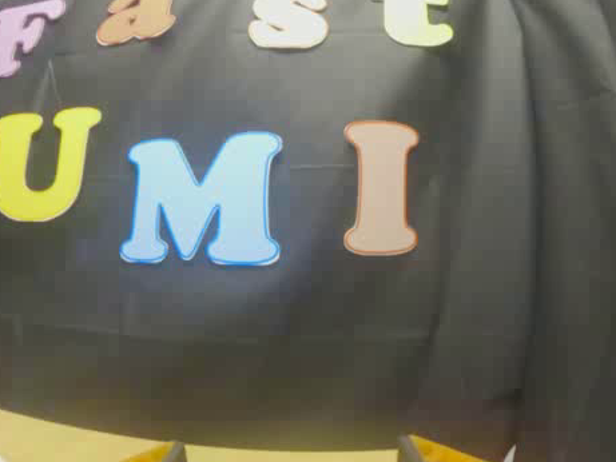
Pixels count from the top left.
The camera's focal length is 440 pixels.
* **the spot at (x=333, y=298) observed depth:** 805 millimeters
* **measured distance the spot at (x=357, y=393) to the spot at (x=440, y=281):** 302 millimeters
* **distance from camera to the spot at (x=393, y=168):** 837 millimeters
* **farther object (the spot at (x=334, y=3) | the spot at (x=341, y=434)):** the spot at (x=334, y=3)
* **the spot at (x=209, y=38) distance from lens:** 879 millimeters
